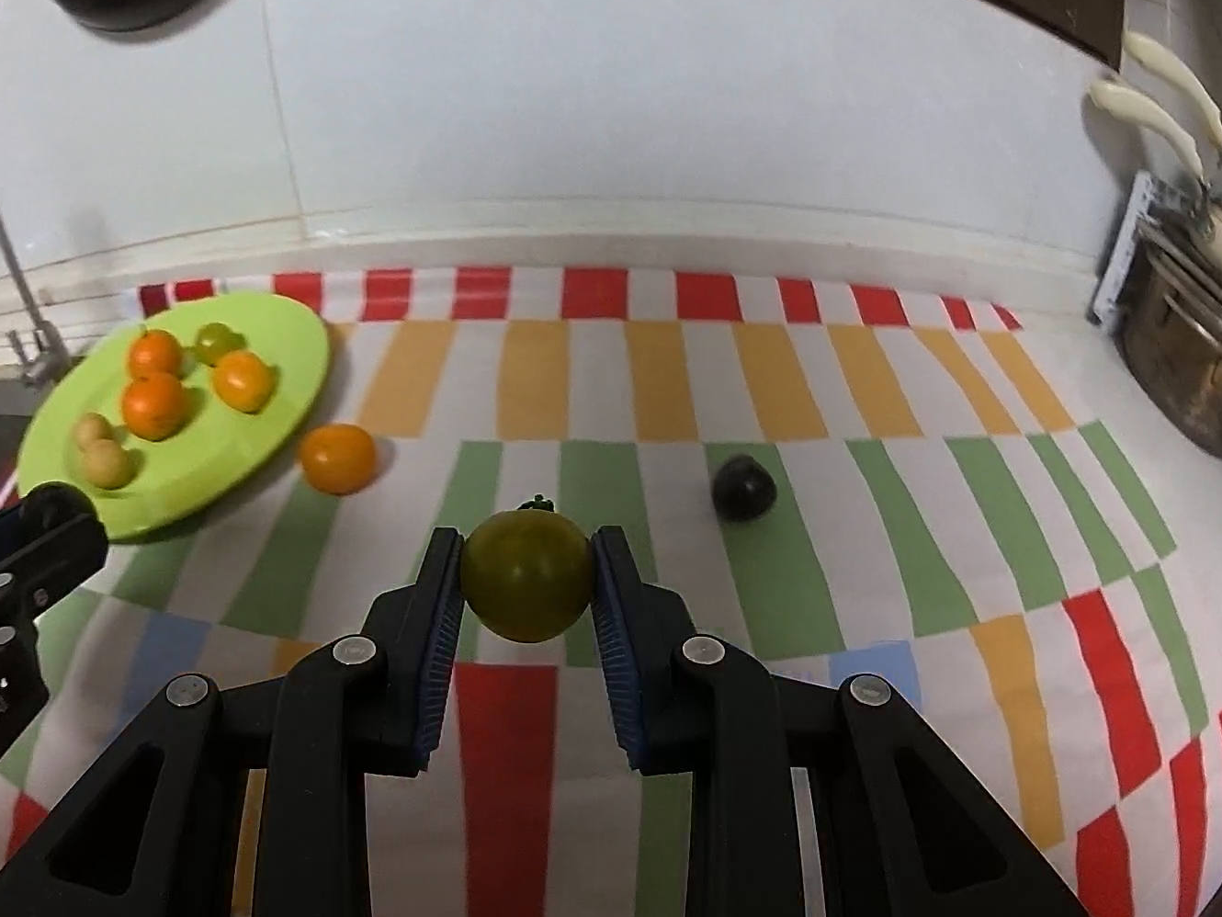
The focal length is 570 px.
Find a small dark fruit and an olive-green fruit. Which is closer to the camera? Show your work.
Small dark fruit: at (741, 486), depth ≈ 21.5 cm
Olive-green fruit: at (526, 573), depth ≈ 9.9 cm
Compare the depths: 9.9 < 21.5
Answer: olive-green fruit
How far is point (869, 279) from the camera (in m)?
0.351
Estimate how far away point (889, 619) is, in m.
0.177
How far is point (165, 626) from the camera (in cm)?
18.7
